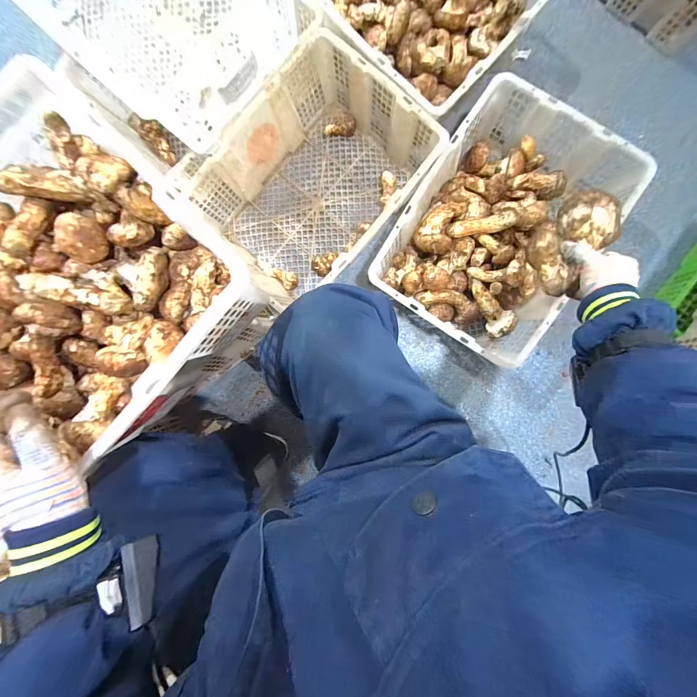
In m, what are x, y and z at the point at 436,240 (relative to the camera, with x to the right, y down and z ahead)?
(0.178, -0.216, 0.662)

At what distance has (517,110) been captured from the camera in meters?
0.663

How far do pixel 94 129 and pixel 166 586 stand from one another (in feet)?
1.595

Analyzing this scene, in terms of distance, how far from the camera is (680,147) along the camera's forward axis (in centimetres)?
74.3

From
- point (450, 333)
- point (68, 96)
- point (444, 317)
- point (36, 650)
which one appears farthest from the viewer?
point (444, 317)

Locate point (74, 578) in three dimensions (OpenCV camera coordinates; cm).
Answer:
(-22.3, 18.8, 26.8)

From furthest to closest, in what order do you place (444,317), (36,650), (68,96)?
(444,317), (68,96), (36,650)

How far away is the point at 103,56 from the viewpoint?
2.157ft

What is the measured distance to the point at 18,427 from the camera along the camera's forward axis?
0.279 m

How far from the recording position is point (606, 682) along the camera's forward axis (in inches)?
4.10

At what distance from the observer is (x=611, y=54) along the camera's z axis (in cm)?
74.1

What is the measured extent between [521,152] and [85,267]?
0.801 metres

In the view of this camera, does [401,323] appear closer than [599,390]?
No

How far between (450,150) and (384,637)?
729mm

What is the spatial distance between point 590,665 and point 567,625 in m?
0.011

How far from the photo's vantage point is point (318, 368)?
354 mm

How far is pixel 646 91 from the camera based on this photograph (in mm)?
733

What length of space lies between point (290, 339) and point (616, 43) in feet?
3.353

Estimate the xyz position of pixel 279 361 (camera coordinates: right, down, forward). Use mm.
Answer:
(-83, 15, 396)

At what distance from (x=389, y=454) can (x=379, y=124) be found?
2.421 ft

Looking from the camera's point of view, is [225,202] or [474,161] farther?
[225,202]

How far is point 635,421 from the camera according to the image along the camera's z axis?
31.0 centimetres

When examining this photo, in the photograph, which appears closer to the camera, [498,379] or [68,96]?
[68,96]
